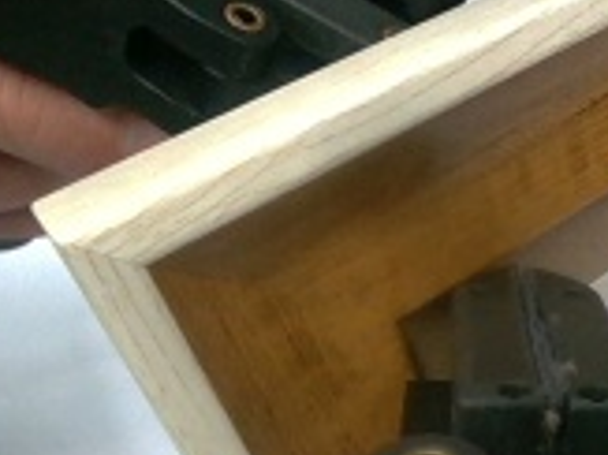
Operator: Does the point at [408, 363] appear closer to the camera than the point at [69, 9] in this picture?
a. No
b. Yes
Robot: b.
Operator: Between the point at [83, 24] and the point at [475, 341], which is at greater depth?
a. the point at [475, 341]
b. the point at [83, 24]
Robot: b.
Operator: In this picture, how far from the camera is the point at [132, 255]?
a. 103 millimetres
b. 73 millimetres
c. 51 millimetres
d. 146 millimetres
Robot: b.
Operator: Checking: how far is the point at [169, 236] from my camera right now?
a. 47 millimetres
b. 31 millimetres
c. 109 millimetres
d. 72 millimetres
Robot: d.
